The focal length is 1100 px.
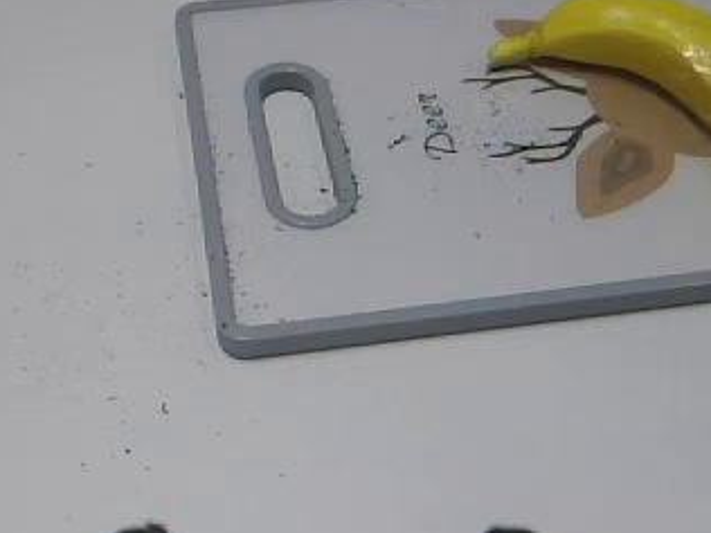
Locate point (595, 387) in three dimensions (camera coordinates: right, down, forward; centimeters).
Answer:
(9.1, 4.6, 42.2)

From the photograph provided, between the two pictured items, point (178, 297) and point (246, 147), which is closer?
point (178, 297)

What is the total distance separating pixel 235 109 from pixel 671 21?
200 mm

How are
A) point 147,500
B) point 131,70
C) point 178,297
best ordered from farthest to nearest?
point 131,70 → point 178,297 → point 147,500

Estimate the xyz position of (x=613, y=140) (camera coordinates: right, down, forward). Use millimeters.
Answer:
(115, -56, 505)

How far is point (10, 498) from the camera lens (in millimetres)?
381

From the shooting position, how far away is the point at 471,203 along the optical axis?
0.477m

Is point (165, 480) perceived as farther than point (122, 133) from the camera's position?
No

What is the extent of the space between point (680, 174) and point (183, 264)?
0.718ft

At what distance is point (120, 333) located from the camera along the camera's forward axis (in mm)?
432

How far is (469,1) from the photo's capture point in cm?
57.5

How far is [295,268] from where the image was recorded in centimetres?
45.1

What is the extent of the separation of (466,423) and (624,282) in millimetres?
94

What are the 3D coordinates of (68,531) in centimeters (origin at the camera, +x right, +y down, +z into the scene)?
(-9.9, 9.2, 37.4)

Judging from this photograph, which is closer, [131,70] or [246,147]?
[246,147]

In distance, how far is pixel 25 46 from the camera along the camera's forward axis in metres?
0.550

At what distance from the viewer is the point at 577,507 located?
0.388m

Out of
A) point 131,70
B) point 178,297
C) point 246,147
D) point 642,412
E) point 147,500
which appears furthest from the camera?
point 131,70

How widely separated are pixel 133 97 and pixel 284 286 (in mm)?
143

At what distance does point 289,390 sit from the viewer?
41.7cm

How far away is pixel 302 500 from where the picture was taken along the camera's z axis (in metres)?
0.385

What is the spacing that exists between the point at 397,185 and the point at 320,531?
16.8cm

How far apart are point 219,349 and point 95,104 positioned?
0.160m
